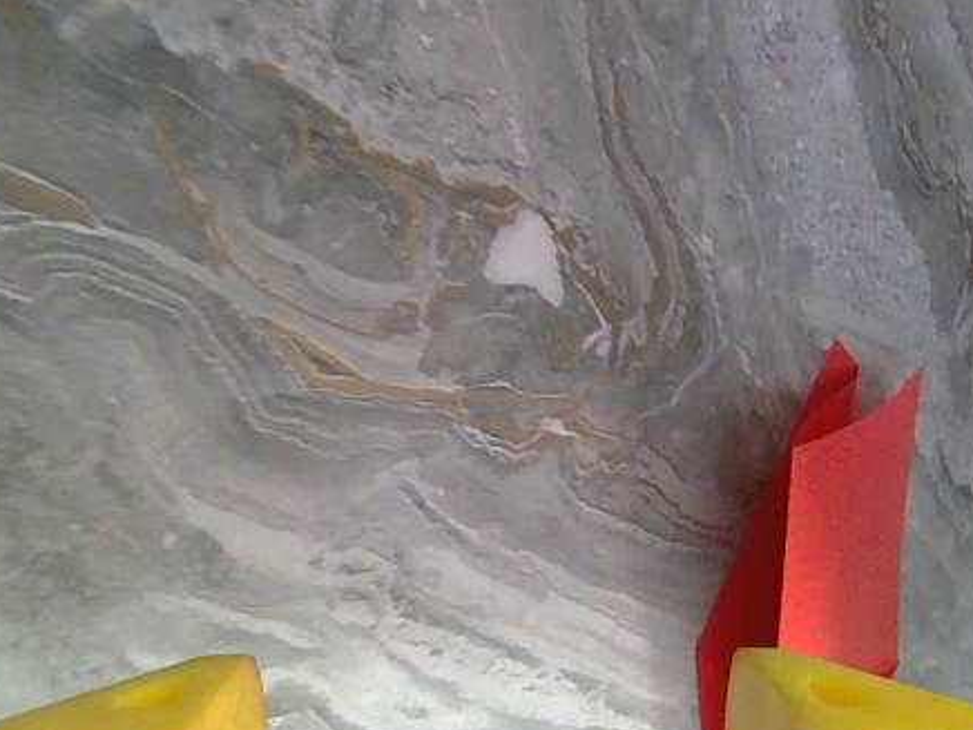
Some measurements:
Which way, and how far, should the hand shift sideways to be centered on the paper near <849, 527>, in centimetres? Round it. About 10 centimetres right, I think.
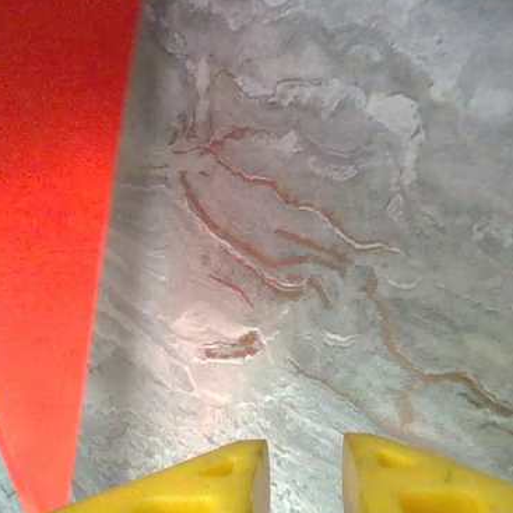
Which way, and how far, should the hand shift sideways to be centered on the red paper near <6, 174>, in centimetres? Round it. About 7 centimetres left, I think.
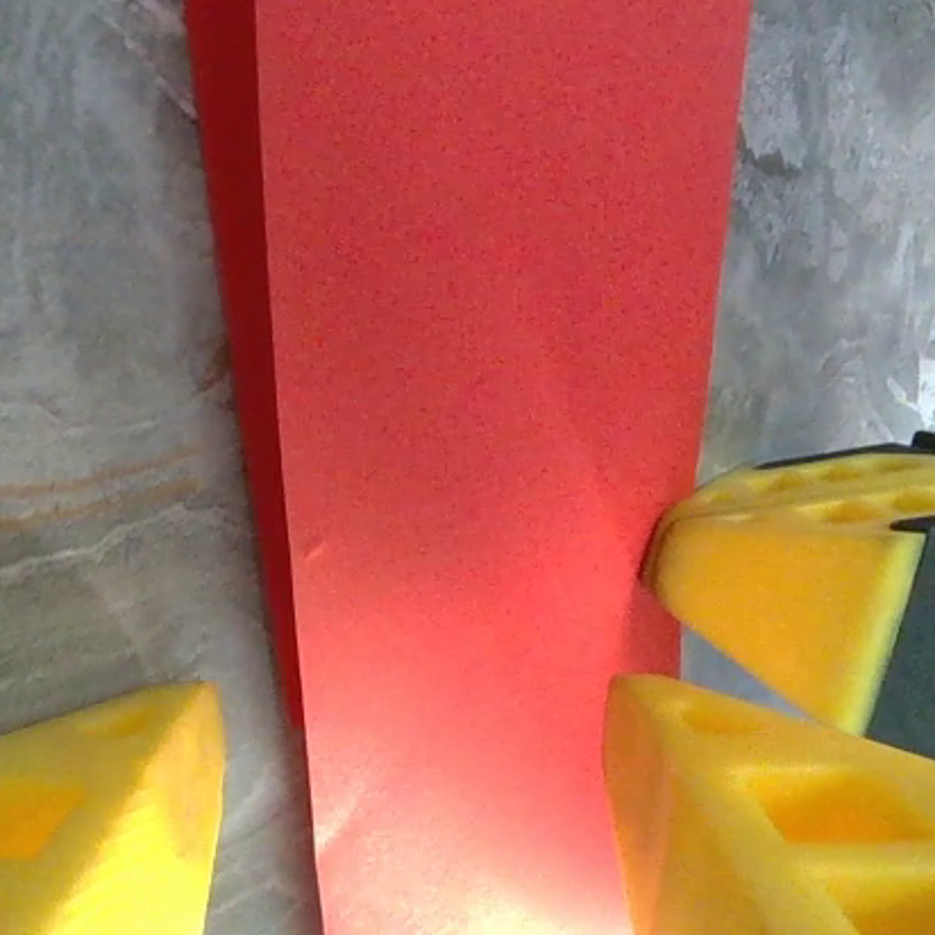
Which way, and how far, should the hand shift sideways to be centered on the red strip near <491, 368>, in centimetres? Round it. About 1 centimetre right, I think.
